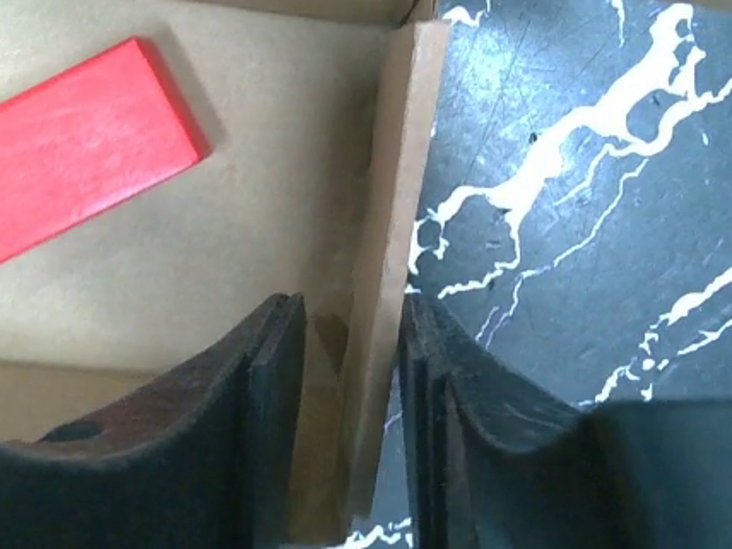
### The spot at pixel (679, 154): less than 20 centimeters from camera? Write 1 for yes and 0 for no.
1

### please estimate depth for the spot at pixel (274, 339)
~11 centimeters.

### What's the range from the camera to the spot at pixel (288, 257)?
~16 centimeters.

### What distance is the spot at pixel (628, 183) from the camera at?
~16 centimeters.

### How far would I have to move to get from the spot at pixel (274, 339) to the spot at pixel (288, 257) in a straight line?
~5 centimeters.

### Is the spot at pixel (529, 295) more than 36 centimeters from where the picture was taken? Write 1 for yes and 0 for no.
0

